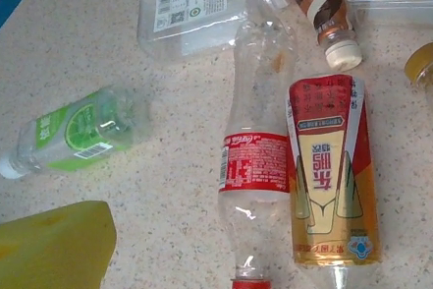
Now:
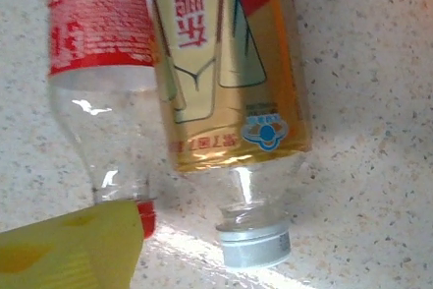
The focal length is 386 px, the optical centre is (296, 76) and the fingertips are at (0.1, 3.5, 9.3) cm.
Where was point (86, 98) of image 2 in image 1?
[246, 208]
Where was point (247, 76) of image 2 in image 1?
[352, 211]
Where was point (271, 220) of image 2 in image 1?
out of view
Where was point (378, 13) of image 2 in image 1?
[428, 174]
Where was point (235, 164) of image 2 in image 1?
[341, 264]
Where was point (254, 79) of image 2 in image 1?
[356, 214]
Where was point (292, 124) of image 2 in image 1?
[375, 244]
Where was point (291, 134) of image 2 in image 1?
[374, 250]
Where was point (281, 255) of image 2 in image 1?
out of view
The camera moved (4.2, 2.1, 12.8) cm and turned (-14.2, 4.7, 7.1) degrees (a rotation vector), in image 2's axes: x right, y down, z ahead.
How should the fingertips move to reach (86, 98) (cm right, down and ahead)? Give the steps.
Same point in image 1: (246, 208)
Lens distortion: small
With the camera's turn undone = (246, 208) rotated by (14.2, -4.7, -7.1) degrees = (227, 115)
Disparity in x = 227 - 86 = 141 px
Pixels from centre = 227 - 296 = -69 px
Depth = (focal length · move right - pixels from centre · move ahead) / disparity = (386 · 4.2 - (-69) · 12.8) / 141 = (1621.2 - (-883.2)) / 141 = 2504.4 / 141 = 17.8 cm
Right of the camera = (x - centre x) · depth / focal length = (86 - 296) · 17.8 / 386 = -9.7 cm
Down from the camera = (y - centre y) · depth / focal length = (98 - 76) · 17.8 / 386 = 1.0 cm
Offset = (right, down, depth) - fingertips = (-9.7, 1.0, 17.8) - (0.1, 3.5, 9.3) = (-9.8, -2.5, 8.5) cm
If I closed now, would that point be between the fingertips? no
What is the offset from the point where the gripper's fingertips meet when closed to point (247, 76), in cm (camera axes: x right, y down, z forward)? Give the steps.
Same point in image 1: (352, 211)
Lens distortion: small
With the camera's turn undone = (352, 211) rotated by (14.2, -4.7, -7.1) degrees = (327, 104)
Disparity in x = 327 - 247 = 80 px
Pixels from centre = 327 - 296 = 31 px
Depth = (focal length · move right - pixels from centre · move ahead) / disparity = (386 · 4.2 - 31 · 12.8) / 80 = (1621.2 - 396.8) / 80 = 1224.4 / 80 = 15.3 cm
Right of the camera = (x - centre x) · depth / focal length = (247 - 296) · 15.3 / 386 = -1.9 cm
Down from the camera = (y - centre y) · depth / focal length = (76 - 76) · 15.3 / 386 = 0.0 cm
Offset = (right, down, depth) - fingertips = (-1.9, 0.0, 15.3) - (0.1, 3.5, 9.3) = (-2.0, -3.5, 6.0) cm
If I closed now, would that point be between the fingertips? no
